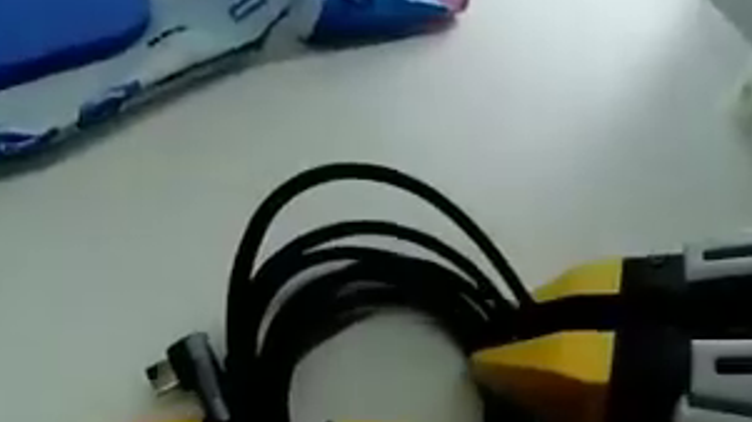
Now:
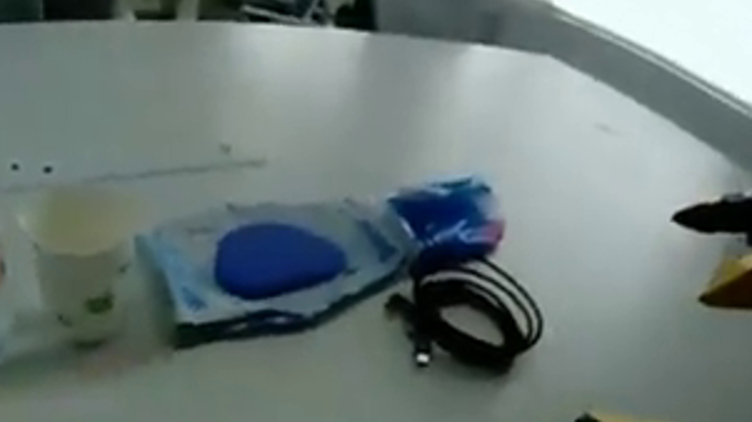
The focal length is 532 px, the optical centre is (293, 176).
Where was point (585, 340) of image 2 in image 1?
[614, 213]
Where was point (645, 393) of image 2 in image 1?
hidden
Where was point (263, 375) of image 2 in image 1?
out of view
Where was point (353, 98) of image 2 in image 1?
out of view
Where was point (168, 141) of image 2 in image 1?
out of view
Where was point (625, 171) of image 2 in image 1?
out of view
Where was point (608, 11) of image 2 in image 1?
out of view
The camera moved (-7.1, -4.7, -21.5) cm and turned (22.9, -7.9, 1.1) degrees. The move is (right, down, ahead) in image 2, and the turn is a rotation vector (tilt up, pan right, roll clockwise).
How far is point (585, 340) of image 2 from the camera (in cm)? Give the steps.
Match in image 1: (614, 213)
Lens distortion: too large to triangulate
Depth ≈ 38.2 cm
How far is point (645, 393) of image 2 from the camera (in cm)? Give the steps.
Match in image 1: hidden, so can't triangulate
Depth ≈ 33.0 cm
